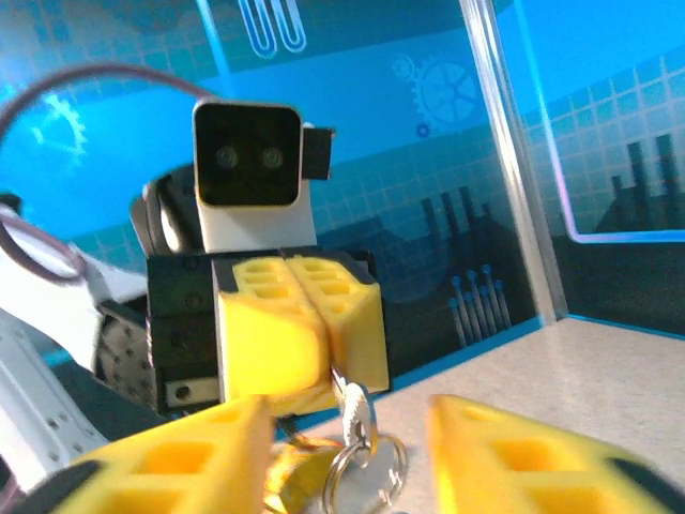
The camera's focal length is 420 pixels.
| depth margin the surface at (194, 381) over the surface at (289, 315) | 6.3 cm. |
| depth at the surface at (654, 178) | 61.8 cm. |
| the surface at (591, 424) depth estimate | 48.6 cm. |
